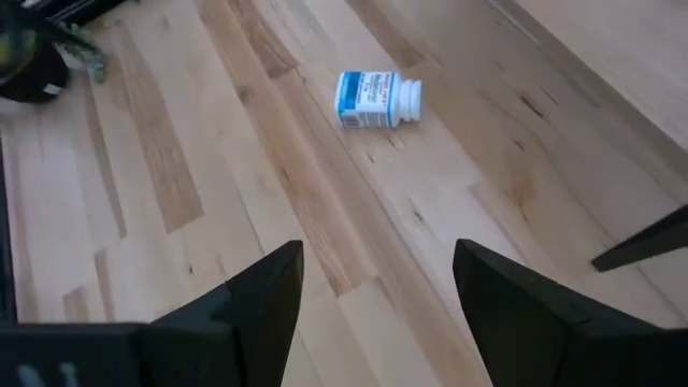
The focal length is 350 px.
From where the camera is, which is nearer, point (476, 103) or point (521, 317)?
point (521, 317)

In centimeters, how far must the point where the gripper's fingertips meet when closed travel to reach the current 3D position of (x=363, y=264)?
21.7

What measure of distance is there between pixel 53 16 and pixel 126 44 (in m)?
0.141

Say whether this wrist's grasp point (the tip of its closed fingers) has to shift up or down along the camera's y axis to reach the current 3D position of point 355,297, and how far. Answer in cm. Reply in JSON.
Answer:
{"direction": "down", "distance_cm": 7.1}

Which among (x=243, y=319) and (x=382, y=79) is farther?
(x=382, y=79)

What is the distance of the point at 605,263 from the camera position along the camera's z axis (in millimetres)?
269

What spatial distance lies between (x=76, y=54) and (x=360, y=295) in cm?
54.4

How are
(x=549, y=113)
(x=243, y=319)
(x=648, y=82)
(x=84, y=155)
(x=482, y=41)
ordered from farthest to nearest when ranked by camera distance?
(x=84, y=155) → (x=482, y=41) → (x=549, y=113) → (x=648, y=82) → (x=243, y=319)

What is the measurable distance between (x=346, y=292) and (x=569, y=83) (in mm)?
299

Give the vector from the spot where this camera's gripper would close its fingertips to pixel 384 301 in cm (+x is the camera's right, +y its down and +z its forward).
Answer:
(1.9, 7.3, 19.8)

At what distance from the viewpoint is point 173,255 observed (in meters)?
0.364

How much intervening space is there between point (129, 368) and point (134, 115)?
49.9 centimetres

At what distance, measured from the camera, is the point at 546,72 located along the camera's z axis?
0.353 meters

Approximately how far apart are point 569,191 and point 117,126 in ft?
1.707

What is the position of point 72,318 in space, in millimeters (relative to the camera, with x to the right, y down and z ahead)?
(-290, 126, 361)

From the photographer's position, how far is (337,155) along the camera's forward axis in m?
0.368

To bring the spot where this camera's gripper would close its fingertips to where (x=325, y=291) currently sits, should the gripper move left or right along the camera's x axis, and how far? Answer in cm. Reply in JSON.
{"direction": "left", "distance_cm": 3.3}

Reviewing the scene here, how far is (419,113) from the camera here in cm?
34.0

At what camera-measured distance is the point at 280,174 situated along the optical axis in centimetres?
37.3

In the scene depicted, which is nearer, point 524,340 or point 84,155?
point 524,340

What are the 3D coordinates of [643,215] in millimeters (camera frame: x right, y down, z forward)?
(245, 15, 290)

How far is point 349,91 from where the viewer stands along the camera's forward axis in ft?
1.130

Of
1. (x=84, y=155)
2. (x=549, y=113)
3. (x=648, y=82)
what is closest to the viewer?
(x=648, y=82)

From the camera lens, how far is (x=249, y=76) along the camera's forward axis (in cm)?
43.1

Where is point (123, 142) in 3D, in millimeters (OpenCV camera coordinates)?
(-285, -69, 435)

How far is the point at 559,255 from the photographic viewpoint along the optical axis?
292 millimetres

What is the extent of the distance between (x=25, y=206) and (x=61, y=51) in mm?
250
